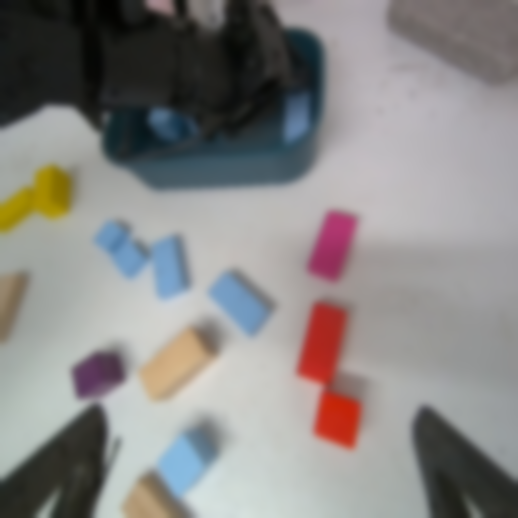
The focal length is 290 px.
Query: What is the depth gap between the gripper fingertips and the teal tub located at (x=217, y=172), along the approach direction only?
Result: 9.8 inches.
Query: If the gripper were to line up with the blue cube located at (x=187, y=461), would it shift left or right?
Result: Left.
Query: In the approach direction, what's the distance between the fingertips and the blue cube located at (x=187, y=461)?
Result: 2.8 inches.
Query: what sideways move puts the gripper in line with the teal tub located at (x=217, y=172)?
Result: Left by 1.9 inches.
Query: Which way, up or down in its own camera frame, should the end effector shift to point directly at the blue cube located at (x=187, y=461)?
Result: Down.
